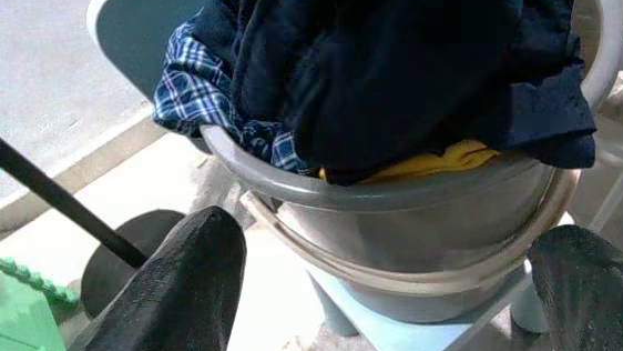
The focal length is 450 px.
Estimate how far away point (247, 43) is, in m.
0.237
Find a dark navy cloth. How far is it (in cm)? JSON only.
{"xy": [419, 67], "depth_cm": 19.7}
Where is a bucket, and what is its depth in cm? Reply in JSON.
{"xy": [449, 256], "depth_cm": 33.7}
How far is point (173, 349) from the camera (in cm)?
6.5
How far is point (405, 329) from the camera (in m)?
0.549
